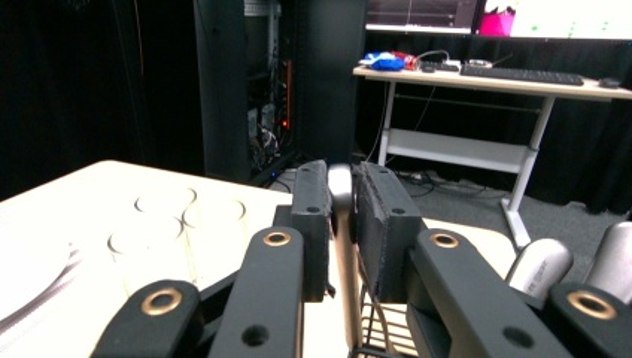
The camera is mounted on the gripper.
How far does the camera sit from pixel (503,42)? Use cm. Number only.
165

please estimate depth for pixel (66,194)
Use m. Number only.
0.57

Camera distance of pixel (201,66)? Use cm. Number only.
142

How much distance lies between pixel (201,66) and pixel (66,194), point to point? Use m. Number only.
1.00

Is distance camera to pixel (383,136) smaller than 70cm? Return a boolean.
False

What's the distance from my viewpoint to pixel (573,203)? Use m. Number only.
1.87

